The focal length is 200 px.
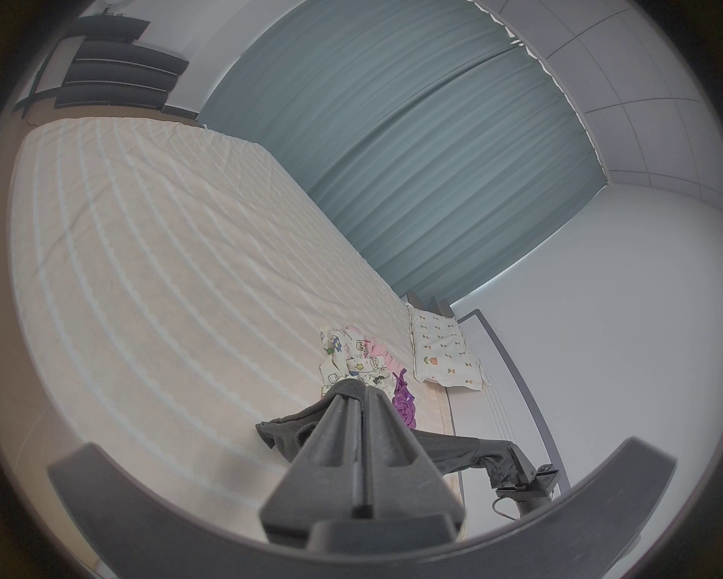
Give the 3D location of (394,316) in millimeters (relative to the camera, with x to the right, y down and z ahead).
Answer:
(203, 164, 1174)

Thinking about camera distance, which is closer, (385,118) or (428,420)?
(428,420)

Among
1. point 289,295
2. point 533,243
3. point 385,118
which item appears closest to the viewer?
point 289,295

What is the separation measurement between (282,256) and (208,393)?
0.49m

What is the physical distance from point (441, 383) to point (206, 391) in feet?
3.24

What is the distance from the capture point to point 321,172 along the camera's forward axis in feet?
4.84

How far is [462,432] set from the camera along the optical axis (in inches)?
30.93

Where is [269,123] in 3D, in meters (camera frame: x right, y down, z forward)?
(-0.828, -1.501, 1.332)

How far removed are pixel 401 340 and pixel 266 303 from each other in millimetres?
763

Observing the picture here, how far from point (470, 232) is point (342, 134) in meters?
1.34

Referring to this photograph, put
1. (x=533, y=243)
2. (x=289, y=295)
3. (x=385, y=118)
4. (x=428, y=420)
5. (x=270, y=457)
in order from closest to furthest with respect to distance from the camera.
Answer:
(x=270, y=457)
(x=289, y=295)
(x=428, y=420)
(x=385, y=118)
(x=533, y=243)

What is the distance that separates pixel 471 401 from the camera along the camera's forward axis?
0.90 metres

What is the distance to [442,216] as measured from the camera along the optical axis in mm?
1483

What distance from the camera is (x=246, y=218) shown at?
1.954ft

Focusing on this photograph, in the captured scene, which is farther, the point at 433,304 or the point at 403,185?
the point at 433,304

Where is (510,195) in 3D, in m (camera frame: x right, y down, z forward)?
(1.247, -0.790, 1.289)

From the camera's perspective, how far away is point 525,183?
1.21 meters

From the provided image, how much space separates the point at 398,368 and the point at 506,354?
755 mm

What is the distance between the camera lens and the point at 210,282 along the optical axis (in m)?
0.38

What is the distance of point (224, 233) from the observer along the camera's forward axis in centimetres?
48.3

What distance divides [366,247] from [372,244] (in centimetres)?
6.2

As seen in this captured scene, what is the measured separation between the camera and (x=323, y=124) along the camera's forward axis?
4.275ft

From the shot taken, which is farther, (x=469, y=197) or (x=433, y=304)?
(x=433, y=304)
